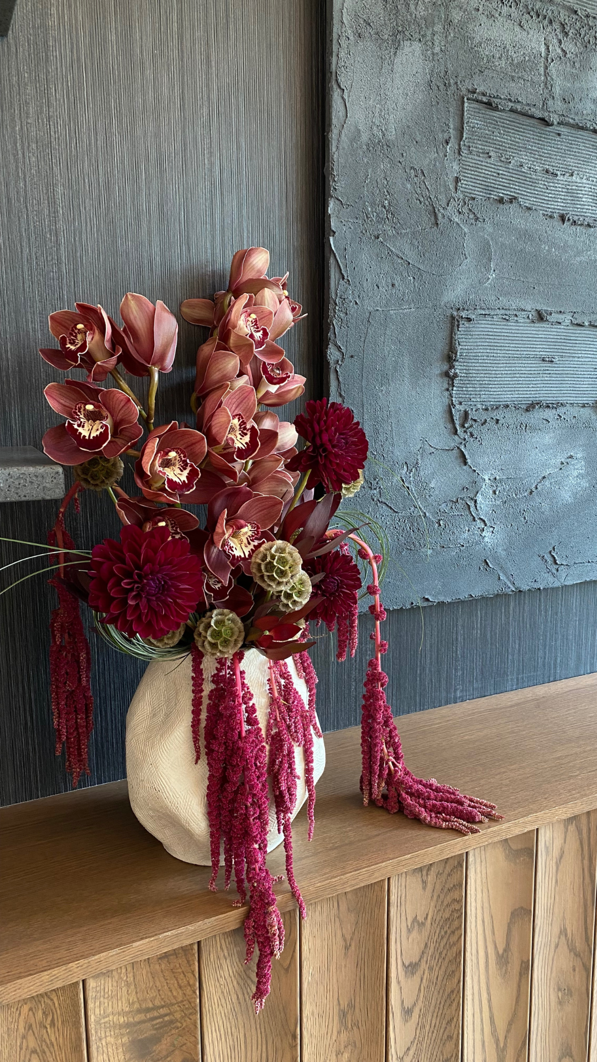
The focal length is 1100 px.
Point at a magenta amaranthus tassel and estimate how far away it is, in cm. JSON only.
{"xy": [240, 806], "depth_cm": 95.4}
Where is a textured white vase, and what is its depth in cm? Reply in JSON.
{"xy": [173, 753], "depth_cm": 99.9}
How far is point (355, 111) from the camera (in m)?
1.212
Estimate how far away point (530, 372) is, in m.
1.413
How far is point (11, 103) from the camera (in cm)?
106.7
